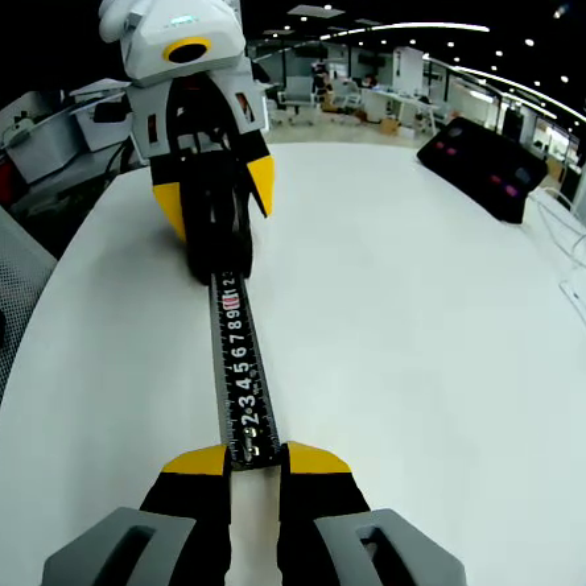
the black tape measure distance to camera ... 11.7 cm
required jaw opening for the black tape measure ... 2.6 cm
